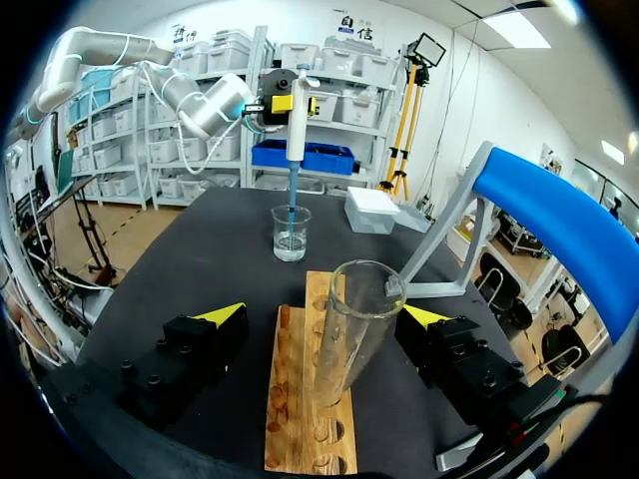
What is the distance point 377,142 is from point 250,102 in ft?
5.986

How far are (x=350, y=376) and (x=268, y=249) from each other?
1.110 ft

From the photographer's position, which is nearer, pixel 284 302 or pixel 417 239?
pixel 284 302

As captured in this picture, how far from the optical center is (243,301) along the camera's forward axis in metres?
0.278

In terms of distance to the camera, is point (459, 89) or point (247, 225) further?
point (459, 89)

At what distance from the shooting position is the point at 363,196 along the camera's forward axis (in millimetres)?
506

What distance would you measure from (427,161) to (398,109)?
1.066 m

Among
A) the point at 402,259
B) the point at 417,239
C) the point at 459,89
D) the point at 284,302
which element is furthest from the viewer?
the point at 459,89

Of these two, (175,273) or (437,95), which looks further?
(437,95)

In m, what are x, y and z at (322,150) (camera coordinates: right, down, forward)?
(-0.009, -0.826, 1.979)

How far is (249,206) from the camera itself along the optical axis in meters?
0.532

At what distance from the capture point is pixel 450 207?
9.64 inches

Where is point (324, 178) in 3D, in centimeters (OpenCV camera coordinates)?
(1.1, -56.6, 210.4)

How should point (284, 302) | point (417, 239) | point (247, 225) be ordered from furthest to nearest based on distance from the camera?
point (417, 239)
point (247, 225)
point (284, 302)

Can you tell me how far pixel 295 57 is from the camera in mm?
1193

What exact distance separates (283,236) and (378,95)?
2.060 metres

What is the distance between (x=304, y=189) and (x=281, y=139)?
611 mm

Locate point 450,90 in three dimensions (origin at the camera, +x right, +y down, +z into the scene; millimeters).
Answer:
(1485, -1676, 1702)

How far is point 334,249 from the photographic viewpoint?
41.7 centimetres

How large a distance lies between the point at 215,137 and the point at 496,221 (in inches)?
136.63

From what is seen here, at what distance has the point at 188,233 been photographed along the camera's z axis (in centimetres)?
39.0

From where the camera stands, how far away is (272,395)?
0.145 metres

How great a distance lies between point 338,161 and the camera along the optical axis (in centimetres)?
160.8
